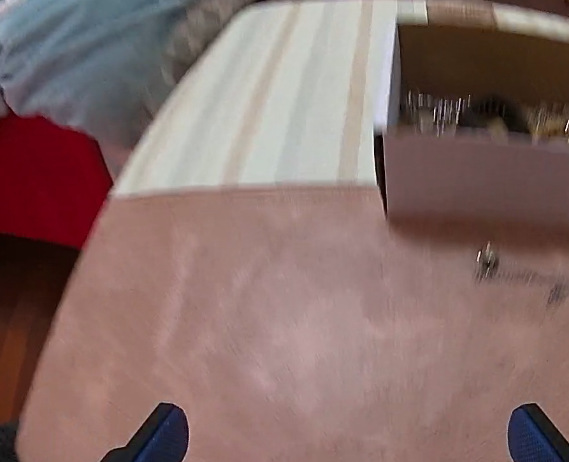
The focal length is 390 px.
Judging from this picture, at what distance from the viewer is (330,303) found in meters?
0.21

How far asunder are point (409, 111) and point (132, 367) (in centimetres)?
25.2

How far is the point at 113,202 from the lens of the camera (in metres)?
0.30

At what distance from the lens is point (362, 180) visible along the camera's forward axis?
246 millimetres

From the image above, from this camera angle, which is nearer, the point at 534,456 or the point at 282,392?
the point at 534,456

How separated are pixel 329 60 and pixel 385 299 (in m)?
0.23

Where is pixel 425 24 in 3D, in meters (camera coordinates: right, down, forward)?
(0.087, -0.143, 0.225)

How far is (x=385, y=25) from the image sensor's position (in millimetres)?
352

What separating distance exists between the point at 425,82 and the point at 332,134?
80 millimetres

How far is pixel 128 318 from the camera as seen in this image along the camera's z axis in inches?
9.27

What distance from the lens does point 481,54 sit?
0.23m

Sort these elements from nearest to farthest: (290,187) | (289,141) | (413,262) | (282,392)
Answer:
(282,392), (413,262), (290,187), (289,141)

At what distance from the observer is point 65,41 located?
1.072ft

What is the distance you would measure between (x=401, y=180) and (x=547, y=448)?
151 mm

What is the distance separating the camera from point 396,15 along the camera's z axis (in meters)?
0.36

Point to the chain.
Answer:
(547, 280)

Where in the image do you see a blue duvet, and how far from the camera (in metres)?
(88, 19), 0.332 metres

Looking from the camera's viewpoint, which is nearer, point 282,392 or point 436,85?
point 282,392

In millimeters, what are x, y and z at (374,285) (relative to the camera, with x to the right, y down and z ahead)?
(48, 29, 205)
